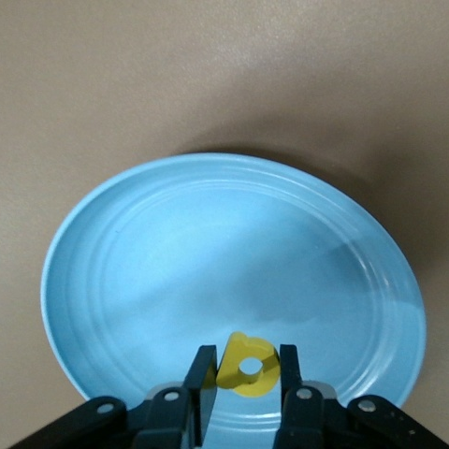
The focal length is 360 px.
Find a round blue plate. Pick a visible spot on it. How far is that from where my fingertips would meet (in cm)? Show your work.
Where the fingertips would meet: at (246, 365), depth: about 16.4 cm
Round blue plate: at (190, 250), depth: about 18.9 cm
Forward = object depth - fingertip depth = 18.9 - 16.4 = 2.5 cm
Right of the fingertips: about -3.1 cm
Down from the fingertips: about -5.1 cm
Total distance = sqrt(forward^2 + right^2 + down^2) = sqrt(2.5^2 + (-3.1)^2 + (-5.1)^2) = 6.5 cm
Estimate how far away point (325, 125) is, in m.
0.17
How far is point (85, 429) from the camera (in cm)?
9.9
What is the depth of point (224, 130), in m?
0.17
